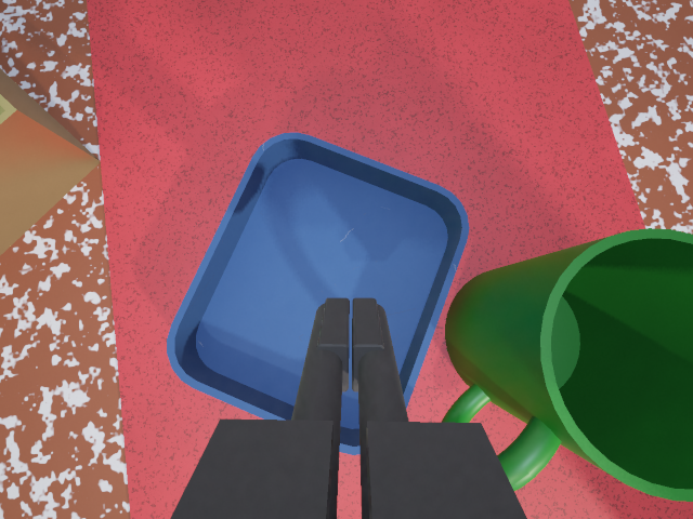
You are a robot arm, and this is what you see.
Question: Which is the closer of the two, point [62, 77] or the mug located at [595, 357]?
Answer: the mug located at [595, 357]

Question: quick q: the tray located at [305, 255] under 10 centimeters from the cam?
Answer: no

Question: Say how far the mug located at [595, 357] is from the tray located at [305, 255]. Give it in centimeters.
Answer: 15.5 centimeters

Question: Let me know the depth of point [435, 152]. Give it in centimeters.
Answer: 19.9 centimeters

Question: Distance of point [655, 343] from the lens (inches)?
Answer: 5.3 inches

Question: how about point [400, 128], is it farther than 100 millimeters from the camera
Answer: yes

